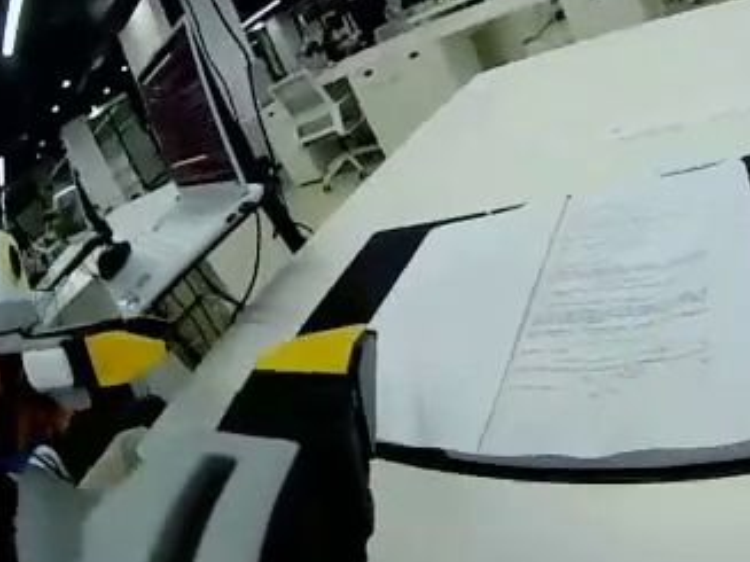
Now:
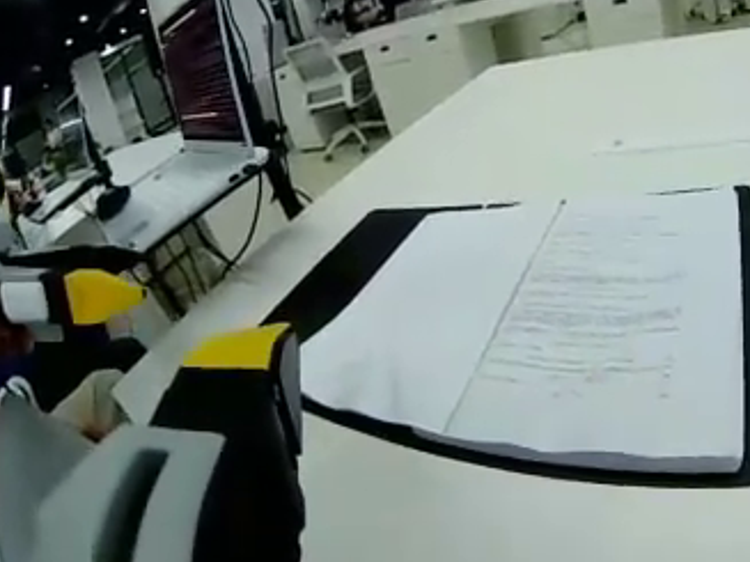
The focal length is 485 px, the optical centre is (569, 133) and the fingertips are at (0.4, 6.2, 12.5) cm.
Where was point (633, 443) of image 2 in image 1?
[674, 436]
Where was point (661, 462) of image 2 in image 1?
[704, 452]
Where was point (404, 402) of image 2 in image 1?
[433, 425]
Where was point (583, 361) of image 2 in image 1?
[614, 357]
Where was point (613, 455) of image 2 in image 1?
[654, 451]
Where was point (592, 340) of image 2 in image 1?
[620, 334]
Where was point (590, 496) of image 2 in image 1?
[630, 498]
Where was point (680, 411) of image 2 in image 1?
[721, 396]
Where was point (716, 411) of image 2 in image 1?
out of view
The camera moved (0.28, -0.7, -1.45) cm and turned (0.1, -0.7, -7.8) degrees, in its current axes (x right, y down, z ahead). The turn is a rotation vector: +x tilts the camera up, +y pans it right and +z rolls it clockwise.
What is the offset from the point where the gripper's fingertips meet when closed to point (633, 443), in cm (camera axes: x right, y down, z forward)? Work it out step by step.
In image 1: (674, 436)
Lens distortion: too large to triangulate
Estimated depth ≈ 23.1 cm
Right of the camera ≈ 3.6 cm
Down from the camera ≈ 17.4 cm
From the fingertips = (right, down, depth) - fingertips = (3.6, 17.4, 23.1) - (0.4, 6.2, 12.5) = (3.2, 11.2, 10.6) cm
Would the fingertips close on that exact spot? no
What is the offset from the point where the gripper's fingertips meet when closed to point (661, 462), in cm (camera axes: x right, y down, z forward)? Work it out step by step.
In image 1: (704, 452)
Lens distortion: too large to triangulate
Estimated depth ≈ 21.9 cm
Right of the camera ≈ 5.0 cm
Down from the camera ≈ 18.1 cm
From the fingertips = (right, down, depth) - fingertips = (5.0, 18.1, 21.9) - (0.4, 6.2, 12.5) = (4.6, 11.9, 9.4) cm
Would the fingertips close on that exact spot? no
